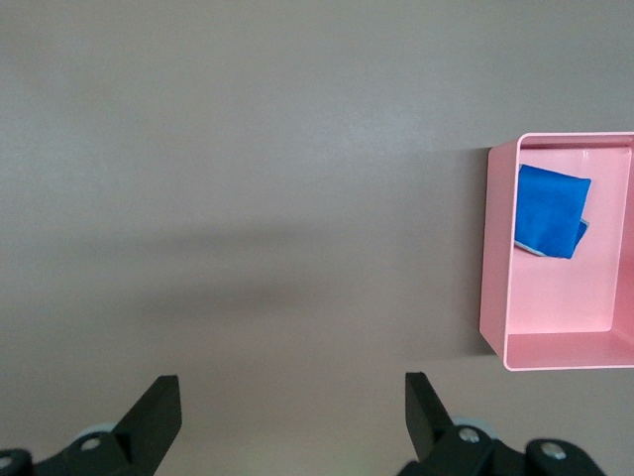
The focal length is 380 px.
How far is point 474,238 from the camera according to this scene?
1.993 ft

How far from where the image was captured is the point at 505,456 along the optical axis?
10.2cm

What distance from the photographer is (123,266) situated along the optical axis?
0.601 m

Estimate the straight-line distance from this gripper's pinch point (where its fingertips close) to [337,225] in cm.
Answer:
44.4

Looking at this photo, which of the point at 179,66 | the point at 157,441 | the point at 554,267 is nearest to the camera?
the point at 157,441

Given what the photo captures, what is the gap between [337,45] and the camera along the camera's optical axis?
55.6cm

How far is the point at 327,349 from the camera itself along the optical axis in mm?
631

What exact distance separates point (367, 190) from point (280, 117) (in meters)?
0.170

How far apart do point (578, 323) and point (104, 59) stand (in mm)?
849

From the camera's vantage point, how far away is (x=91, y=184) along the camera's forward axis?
58.0 centimetres

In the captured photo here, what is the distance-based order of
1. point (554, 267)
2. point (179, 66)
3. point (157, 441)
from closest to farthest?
point (157, 441) → point (179, 66) → point (554, 267)

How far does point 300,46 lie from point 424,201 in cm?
29.6

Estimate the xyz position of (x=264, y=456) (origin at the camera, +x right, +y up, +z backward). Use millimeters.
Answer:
(-96, -377, -660)

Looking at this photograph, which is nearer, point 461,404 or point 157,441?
point 157,441

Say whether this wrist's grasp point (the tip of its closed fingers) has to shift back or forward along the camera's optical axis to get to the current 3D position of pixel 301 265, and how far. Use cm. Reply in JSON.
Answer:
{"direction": "forward", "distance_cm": 44.3}

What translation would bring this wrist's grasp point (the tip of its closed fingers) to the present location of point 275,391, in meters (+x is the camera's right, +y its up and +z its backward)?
(-0.062, -0.194, -0.477)

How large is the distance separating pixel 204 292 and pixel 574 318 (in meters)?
0.609

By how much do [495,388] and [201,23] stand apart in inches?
29.19

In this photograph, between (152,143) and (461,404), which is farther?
(461,404)

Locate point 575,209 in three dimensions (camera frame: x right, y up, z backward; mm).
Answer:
(383, 45, -569)

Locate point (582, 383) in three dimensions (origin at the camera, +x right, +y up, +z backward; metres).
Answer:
(0.452, -0.246, -0.651)

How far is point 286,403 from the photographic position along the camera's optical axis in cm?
64.5

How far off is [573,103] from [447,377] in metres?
0.475

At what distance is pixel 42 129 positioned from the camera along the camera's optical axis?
1.857 feet

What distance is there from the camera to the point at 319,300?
617 mm

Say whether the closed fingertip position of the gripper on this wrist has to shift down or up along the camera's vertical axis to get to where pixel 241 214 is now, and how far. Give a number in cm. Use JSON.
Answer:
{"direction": "up", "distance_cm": 9.8}

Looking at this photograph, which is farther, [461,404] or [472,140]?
[461,404]
